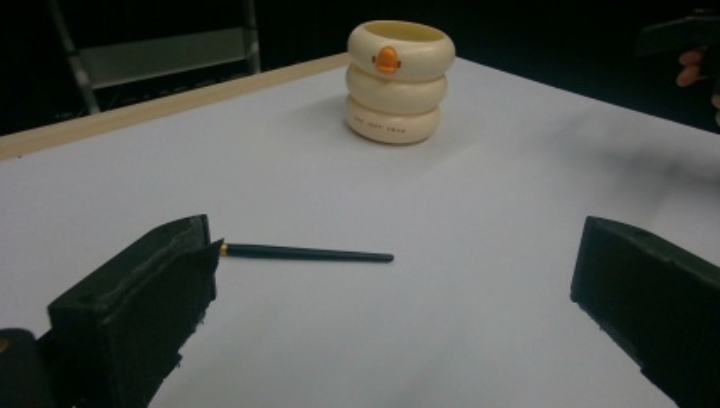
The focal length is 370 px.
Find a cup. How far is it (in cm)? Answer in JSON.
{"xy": [401, 51], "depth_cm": 31.5}
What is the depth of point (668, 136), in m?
0.447
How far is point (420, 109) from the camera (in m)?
0.351
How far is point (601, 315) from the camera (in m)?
0.074
